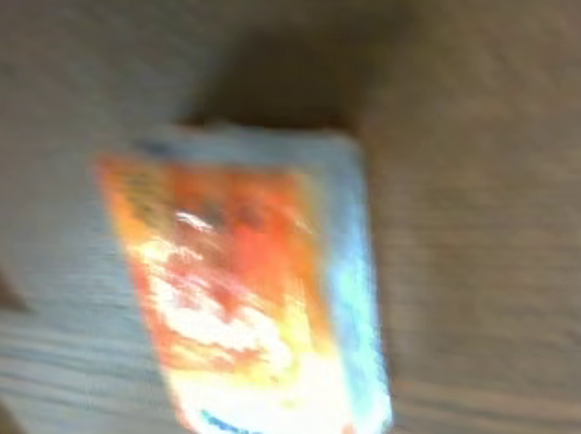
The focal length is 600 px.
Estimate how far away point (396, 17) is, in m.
0.106
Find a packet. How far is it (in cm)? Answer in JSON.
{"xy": [234, 199], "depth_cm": 10.8}
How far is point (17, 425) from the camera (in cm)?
26.8
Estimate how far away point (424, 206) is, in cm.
12.3
